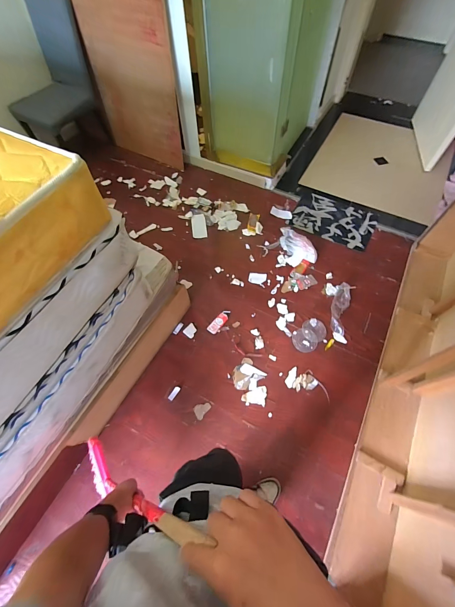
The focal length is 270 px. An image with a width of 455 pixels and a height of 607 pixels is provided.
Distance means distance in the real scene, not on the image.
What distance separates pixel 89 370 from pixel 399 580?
51.76 inches

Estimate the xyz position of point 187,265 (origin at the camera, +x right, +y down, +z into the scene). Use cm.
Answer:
(-26.4, -24.7, 173.8)

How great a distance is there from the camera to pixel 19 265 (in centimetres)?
59.8

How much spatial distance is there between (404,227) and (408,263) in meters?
0.686

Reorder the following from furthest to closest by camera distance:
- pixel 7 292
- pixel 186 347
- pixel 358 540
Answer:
pixel 186 347, pixel 358 540, pixel 7 292

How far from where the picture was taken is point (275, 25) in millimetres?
1449

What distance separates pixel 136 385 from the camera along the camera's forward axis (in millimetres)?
1383

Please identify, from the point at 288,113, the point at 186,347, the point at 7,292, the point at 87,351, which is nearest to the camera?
the point at 7,292

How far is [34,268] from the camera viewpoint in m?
0.633

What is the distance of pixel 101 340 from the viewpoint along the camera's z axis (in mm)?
929

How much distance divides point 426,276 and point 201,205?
155.7 cm

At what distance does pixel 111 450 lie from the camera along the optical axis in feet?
3.968

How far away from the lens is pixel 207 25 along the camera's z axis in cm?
157.2

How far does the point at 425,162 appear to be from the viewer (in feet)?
6.672

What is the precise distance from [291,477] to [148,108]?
103.12 inches

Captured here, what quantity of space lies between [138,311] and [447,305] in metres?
1.597

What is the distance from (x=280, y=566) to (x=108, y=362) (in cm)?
94.1

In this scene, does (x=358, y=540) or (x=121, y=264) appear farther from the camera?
(x=358, y=540)

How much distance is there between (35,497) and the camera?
103.1 cm

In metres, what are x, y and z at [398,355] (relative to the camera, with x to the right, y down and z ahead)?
(0.896, 0.270, 1.389)

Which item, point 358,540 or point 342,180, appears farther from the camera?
point 342,180

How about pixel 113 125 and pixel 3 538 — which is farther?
pixel 113 125

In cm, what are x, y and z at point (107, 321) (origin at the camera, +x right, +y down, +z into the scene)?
(-42.0, 6.3, 92.7)
